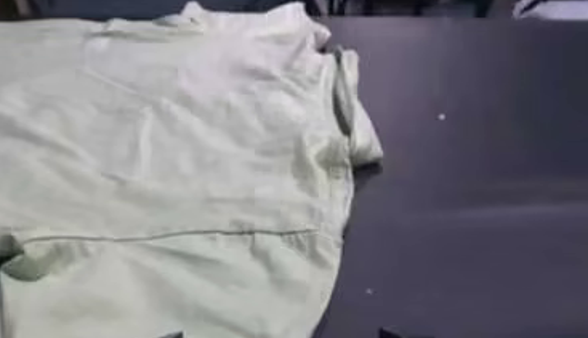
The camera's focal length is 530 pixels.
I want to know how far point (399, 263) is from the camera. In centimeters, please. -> 29.0 centimeters.
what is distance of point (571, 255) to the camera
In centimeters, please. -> 30.1 centimeters.
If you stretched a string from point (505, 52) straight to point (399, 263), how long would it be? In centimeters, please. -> 35.3 centimeters.
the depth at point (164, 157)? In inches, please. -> 14.3 inches.
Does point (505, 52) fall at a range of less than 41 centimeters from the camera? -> No.
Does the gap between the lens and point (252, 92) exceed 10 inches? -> Yes.
